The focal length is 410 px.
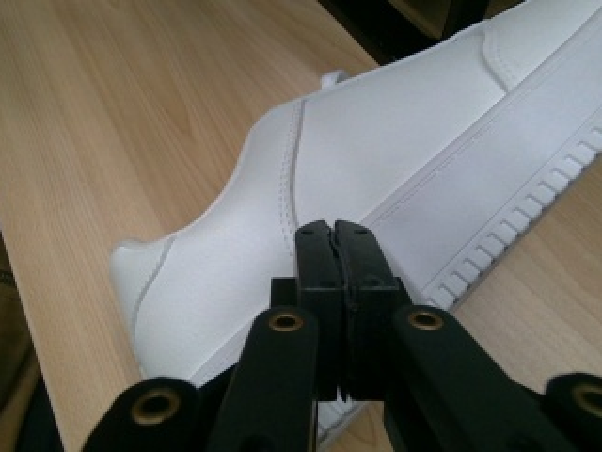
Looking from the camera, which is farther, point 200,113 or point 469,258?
point 200,113

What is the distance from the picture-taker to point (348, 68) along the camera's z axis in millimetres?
259

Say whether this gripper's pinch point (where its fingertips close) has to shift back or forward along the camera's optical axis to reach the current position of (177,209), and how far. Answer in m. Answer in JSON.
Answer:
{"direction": "forward", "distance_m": 0.114}

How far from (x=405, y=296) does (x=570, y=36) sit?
0.347 feet

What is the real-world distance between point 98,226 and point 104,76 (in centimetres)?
11.5

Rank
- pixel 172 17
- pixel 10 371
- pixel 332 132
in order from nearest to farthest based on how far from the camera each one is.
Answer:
pixel 332 132 < pixel 10 371 < pixel 172 17

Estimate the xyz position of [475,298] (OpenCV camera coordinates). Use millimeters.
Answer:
(81, 34, 191)

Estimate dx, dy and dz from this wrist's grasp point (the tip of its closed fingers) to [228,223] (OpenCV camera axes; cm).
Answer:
(-2.8, -0.9, 0.4)

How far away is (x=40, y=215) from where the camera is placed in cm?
23.3

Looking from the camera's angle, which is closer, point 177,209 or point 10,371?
point 177,209

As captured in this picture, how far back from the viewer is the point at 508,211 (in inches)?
3.79

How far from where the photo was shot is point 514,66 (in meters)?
0.118

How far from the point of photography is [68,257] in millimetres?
220

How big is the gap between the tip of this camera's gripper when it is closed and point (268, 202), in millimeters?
23

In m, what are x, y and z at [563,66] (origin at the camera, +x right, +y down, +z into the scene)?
(0.072, -0.044, 0.113)

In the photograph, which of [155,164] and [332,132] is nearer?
[332,132]

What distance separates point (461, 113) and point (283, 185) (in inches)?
2.05

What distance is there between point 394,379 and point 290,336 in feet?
0.075

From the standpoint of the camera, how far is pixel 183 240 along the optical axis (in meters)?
0.121

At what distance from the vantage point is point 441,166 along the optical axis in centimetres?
10.4

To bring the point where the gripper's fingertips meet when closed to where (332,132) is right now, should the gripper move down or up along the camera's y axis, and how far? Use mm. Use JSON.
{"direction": "up", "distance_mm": 37}

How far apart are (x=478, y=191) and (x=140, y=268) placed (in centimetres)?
9.6

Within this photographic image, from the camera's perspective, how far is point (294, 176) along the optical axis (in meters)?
0.120

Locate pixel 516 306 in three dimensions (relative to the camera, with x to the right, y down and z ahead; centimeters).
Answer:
(9.9, 3.7, 18.8)

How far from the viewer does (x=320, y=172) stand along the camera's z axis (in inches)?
4.64

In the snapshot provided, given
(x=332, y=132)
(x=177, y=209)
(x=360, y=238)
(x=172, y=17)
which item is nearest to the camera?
(x=360, y=238)

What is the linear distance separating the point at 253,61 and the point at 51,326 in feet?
0.646
